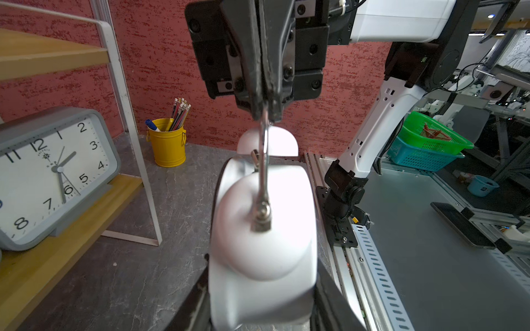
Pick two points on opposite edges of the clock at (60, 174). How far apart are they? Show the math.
Physical size ≈ 14.0 cm
Edge pixels: (60, 107), (60, 232)
Apparent size = 232 - 107 = 125 px
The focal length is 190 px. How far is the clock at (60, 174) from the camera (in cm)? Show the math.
Depth = focal length * physical size / apparent size = 190 * 14.0 / 125 = 21.3 cm
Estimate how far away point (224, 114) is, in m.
0.731
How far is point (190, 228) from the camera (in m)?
0.432
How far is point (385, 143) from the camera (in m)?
0.392
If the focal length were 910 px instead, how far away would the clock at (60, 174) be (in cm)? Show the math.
Depth = focal length * physical size / apparent size = 910 * 14.0 / 125 = 101.9 cm
